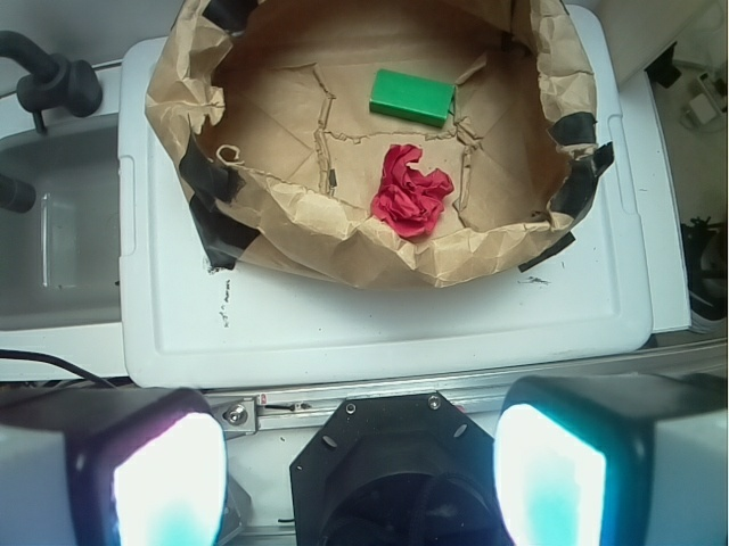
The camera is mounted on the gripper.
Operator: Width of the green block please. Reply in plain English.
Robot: The true width of the green block is 3.4 cm.
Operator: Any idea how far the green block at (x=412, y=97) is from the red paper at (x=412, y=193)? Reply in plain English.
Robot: The actual distance between the green block and the red paper is close to 8.1 cm.
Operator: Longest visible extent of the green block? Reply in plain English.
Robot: A ruler laid along the green block would read about 6.2 cm.
